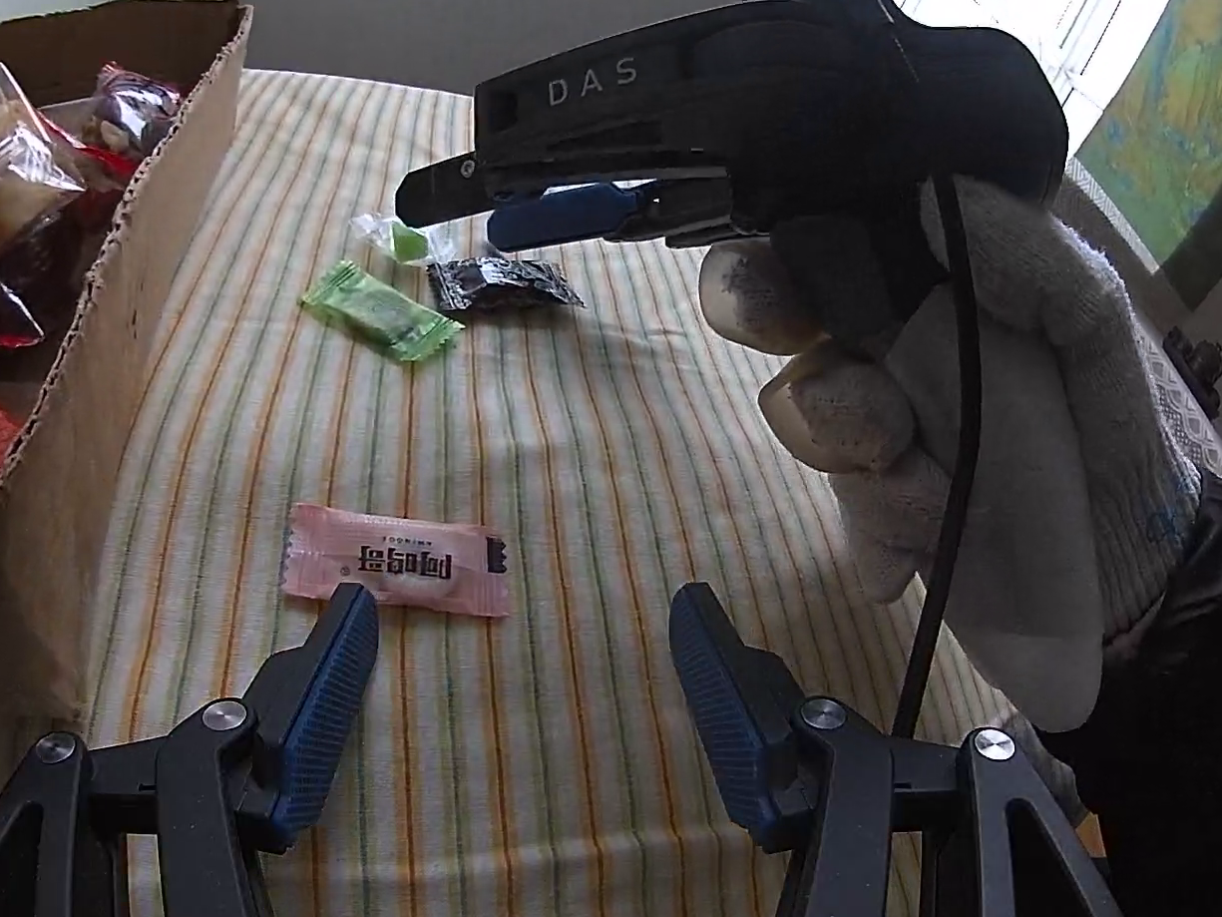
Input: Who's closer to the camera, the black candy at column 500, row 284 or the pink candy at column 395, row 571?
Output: The pink candy
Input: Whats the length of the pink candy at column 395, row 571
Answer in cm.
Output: Approximately 5.0 centimetres
